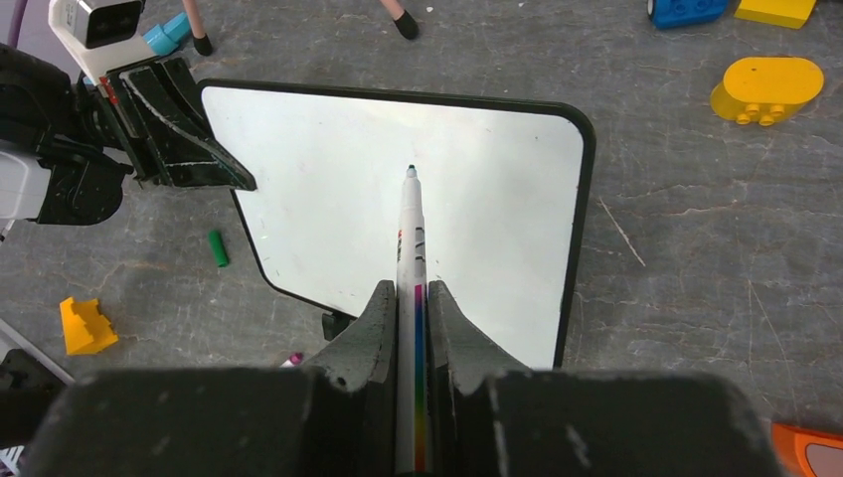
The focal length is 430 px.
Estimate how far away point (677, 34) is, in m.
0.384
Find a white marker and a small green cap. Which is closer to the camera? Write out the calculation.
White marker: at (411, 229), depth ~ 15.8 cm
Small green cap: at (218, 248), depth ~ 47.5 cm
Compare the depths: 15.8 < 47.5
Answer: white marker
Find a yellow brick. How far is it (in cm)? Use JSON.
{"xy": [767, 87], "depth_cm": 32.5}
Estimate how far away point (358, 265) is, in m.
0.357
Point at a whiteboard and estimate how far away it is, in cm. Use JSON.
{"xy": [328, 199], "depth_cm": 33.1}
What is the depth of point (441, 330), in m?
0.099
